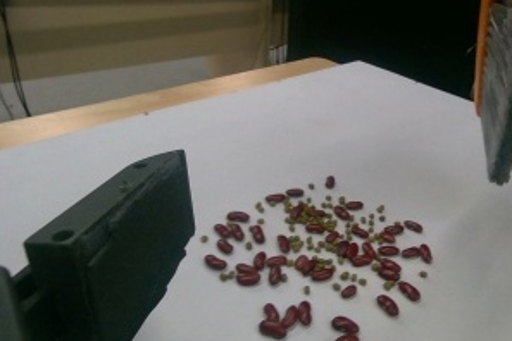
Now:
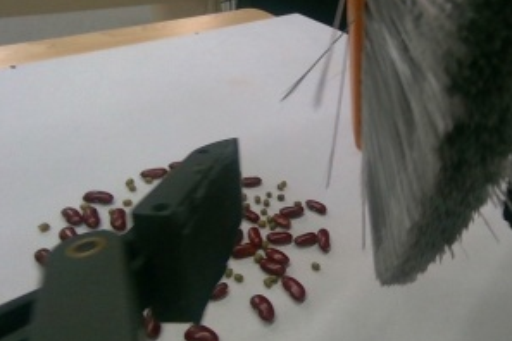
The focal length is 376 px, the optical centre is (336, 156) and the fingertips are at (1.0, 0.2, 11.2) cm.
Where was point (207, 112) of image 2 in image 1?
[305, 148]
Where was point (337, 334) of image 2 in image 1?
[452, 328]
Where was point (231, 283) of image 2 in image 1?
[358, 285]
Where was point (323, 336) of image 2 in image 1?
[441, 329]
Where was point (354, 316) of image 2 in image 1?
[463, 314]
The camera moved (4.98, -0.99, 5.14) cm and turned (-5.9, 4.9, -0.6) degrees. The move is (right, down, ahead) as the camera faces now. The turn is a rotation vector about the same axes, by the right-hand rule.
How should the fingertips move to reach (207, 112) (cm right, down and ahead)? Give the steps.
Match in image 1: (305, 148)
Lens distortion: small
Corrected for the turn = (305, 148) rotated by (5.9, -4.9, 0.6) degrees = (272, 108)
Shift in x = 272 − 207 = 65 px
Pixels from centre = 272 − 336 = -64 px
Depth = (focal length × move right − pixels from centre × move ahead) ÷ shift = (376 × 4.98 − (-64) × 5.14) ÷ 65 = (1872.48 − (-328.96)) ÷ 65 = 2201.44 ÷ 65 = 33.9 cm
Right of the camera = (x − centre x) × depth ÷ focal length = (207 − 336) × 33.9 ÷ 376 = -11.6 cm
Down from the camera = (y − centre y) × depth ÷ focal length = (112 − 156) × 33.9 ÷ 376 = -4.0 cm
Offset = (right, down, depth) − fingertips = (-11.6, -4.0, 33.9) − (1.0, 0.2, 11.2) = (-12.6, -4.2, 22.7) cm
Between the fingers? no
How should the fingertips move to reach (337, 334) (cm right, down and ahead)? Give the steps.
Match in image 1: (452, 328)
Lens distortion: small
Corrected for the turn = (452, 328) rotated by (5.9, -4.9, 0.6) degrees = (412, 281)
Shift in x = 412 − 337 = 75 px
Pixels from centre = 412 − 336 = 76 px
Depth = (focal length × move right − pixels from centre × move ahead) ÷ shift = (376 × 4.98 − 76 × 5.14) ÷ 75 = (1872.48 − 390.64) ÷ 75 = 1481.84 ÷ 75 = 19.8 cm
Right of the camera = (x − centre x) × depth ÷ focal length = (337 − 336) × 19.8 ÷ 376 = 0.1 cm
Down from the camera = (y − centre y) × depth ÷ focal length = (334 − 156) × 19.8 ÷ 376 = 9.4 cm
Offset = (right, down, depth) − fingertips = (0.1, 9.4, 19.8) − (1.0, 0.2, 11.2) = (-0.9, 9.2, 8.6) cm
Between the fingers? no
